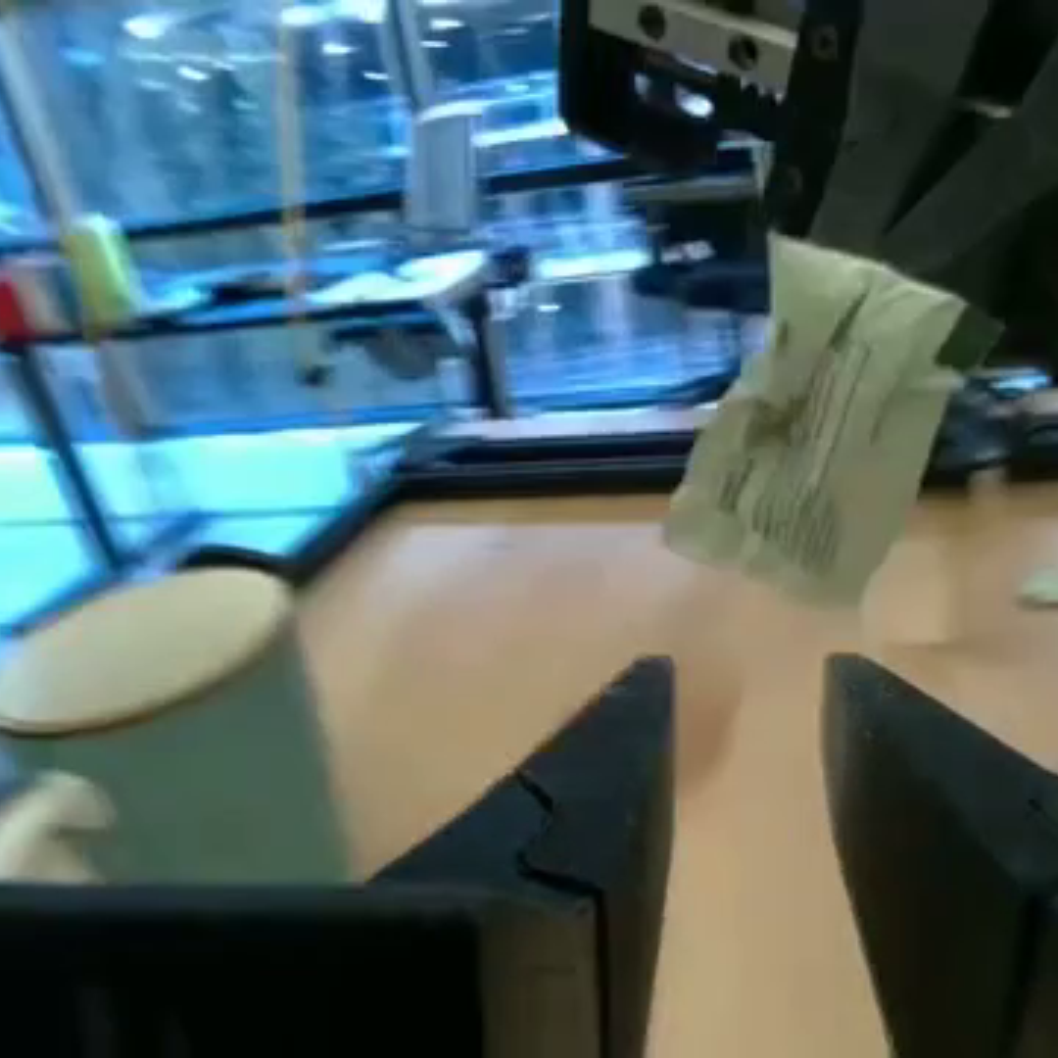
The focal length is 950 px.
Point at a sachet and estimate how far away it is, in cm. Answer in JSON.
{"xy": [821, 442], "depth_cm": 13.0}
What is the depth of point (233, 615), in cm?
31.3
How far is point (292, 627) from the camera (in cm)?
31.5
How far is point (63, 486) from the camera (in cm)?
278.8
